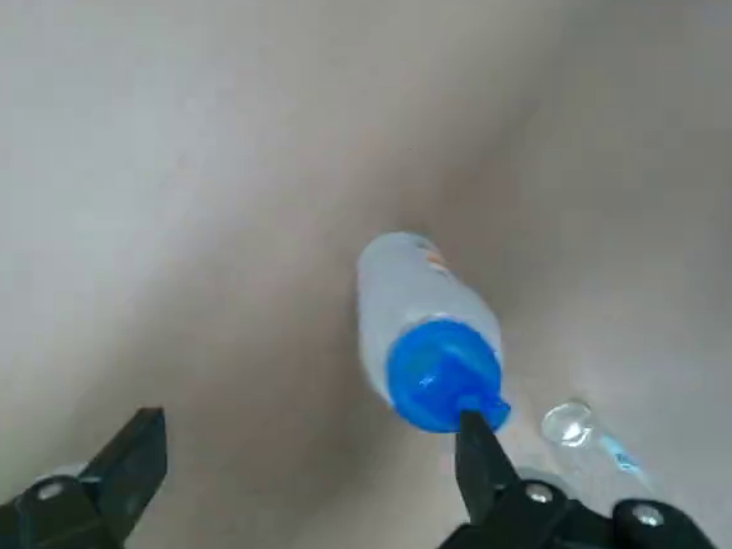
1. Estimate depth: the blue cap. Give it in metres. Round it. Number only.
0.25
2. need width of the blue cap
Give it in metres. Round it. Number only.
0.06
